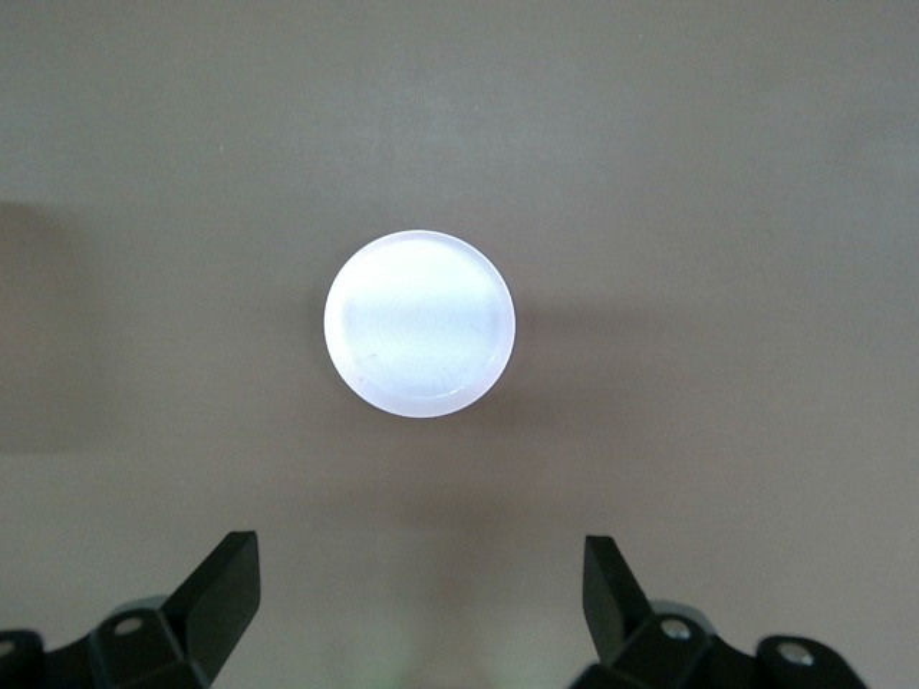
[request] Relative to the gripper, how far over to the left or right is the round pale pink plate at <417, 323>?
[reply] 3.1 centimeters left
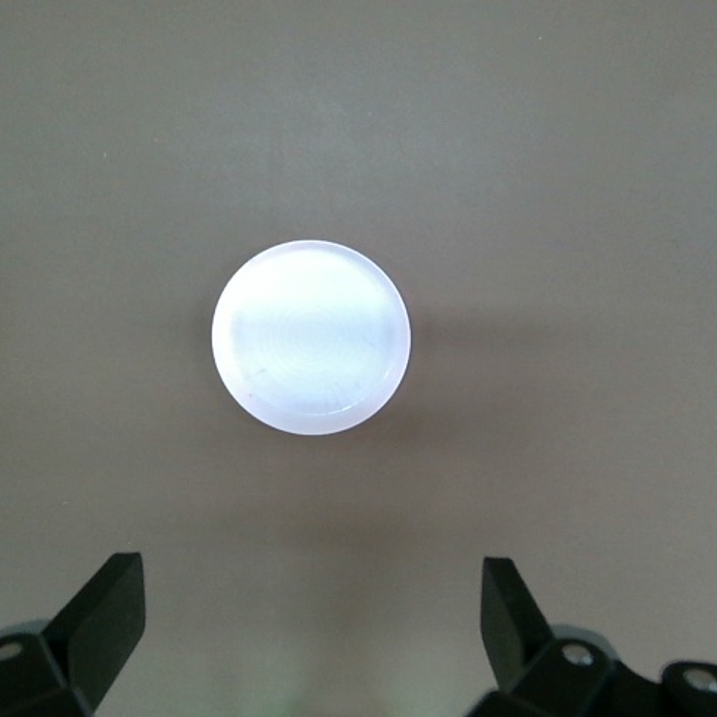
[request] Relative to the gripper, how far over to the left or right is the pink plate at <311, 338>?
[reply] 2.8 centimeters left
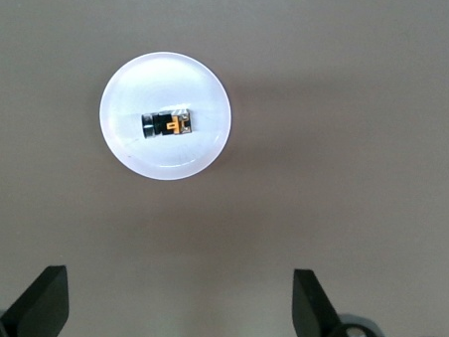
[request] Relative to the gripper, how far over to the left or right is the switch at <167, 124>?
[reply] 4.2 centimeters left
